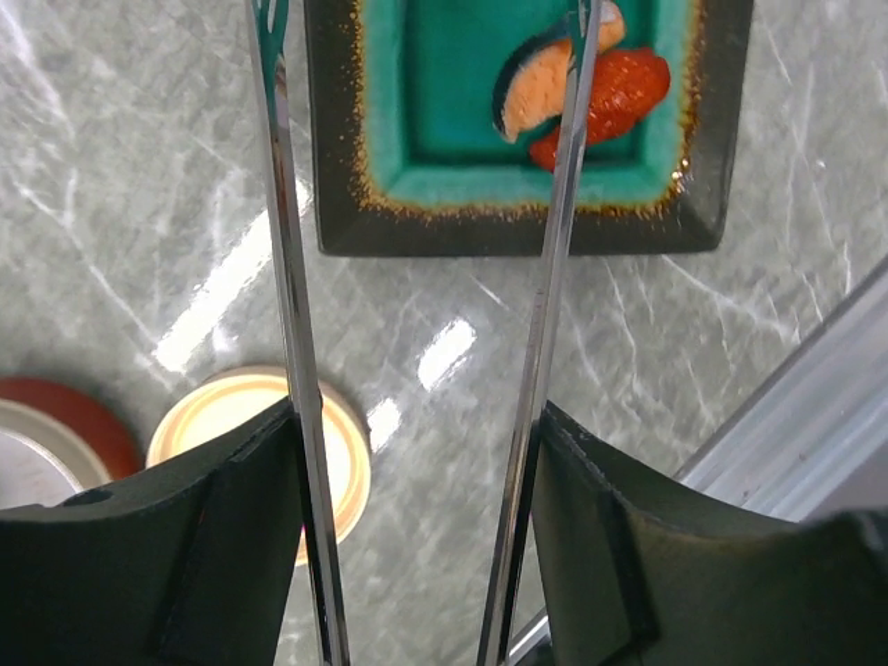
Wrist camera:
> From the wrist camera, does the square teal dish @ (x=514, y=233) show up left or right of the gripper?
right
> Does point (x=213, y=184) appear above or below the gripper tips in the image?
above
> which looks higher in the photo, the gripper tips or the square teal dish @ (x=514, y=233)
the square teal dish @ (x=514, y=233)
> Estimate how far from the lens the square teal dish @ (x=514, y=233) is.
about 27.2 cm
